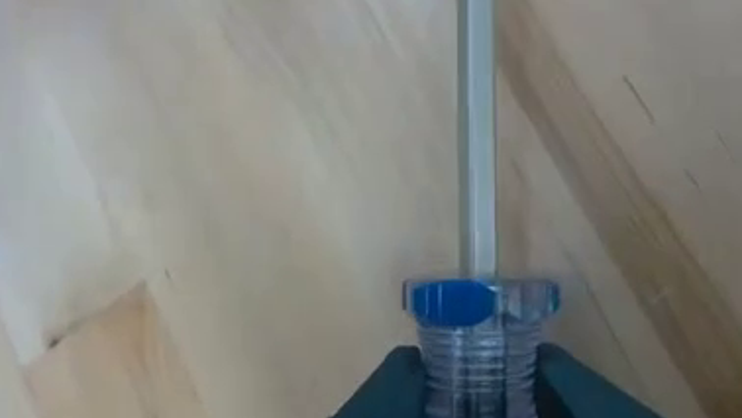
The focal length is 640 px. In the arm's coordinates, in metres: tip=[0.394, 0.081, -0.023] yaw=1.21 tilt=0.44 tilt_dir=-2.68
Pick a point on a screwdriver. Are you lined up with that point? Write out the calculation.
Screwdriver: pixel (458, 389)
Spot straight below the gripper: (506, 374)
Gap right in the image ≈ -0.004 m
Gap up in the image ≈ 0.001 m
Image right, in the arm's axes = (cos(yaw), sin(yaw)) = (cos(1.21), sin(1.21)) = (0.353, 0.936)
Image up, in the arm's axes = (-sin(yaw), cos(yaw)) = (-0.936, 0.353)
Move = gap right · image right + gap up · image up = -0.004 · (0.353, 0.936) + 0.001 · (-0.936, 0.353) = (-0.002, -0.003) m
New position = tip + move = (0.394, 0.081) + (-0.002, -0.003) = (0.392, 0.078) m
Length of the move = √((-0.002)² + (-0.003)²) = 0.004 m
Lined up (within 0.02 m)? 0.004 < 0.02, so yes
